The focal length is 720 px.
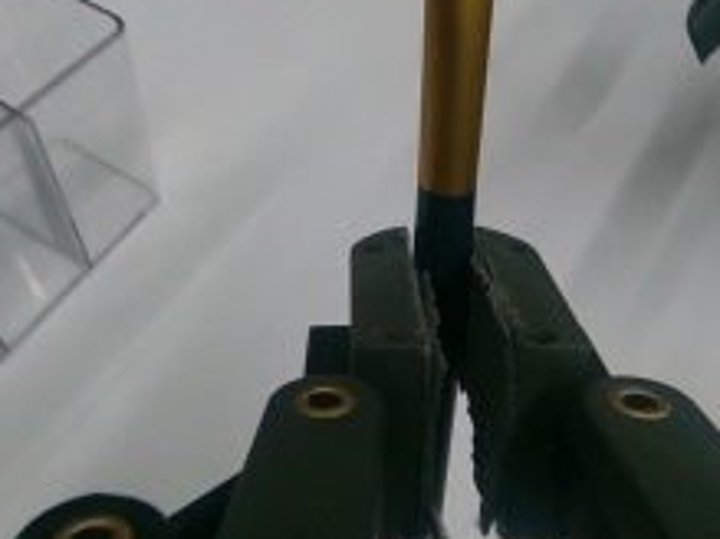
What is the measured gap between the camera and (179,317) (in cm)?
26.2

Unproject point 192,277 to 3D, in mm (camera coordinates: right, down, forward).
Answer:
(-63, 3, 271)

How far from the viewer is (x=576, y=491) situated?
0.241 feet

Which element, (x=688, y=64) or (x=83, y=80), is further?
(x=688, y=64)

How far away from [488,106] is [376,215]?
8.5 centimetres

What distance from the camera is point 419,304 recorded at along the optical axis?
0.292 ft

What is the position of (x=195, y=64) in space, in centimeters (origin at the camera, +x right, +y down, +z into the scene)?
(-7.6, -9.6, 33.0)

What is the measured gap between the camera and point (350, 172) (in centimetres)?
30.4

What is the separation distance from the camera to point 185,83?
0.323m

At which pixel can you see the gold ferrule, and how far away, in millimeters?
[455, 60], 85 millimeters

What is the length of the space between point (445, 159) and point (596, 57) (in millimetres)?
301

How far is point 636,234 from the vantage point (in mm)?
300

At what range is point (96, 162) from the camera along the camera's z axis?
23.6 centimetres

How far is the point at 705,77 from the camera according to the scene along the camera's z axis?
14.04 inches

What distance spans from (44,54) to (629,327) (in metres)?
0.238

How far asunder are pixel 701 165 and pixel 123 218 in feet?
0.837

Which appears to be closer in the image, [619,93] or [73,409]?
[73,409]

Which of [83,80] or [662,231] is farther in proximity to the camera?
[662,231]
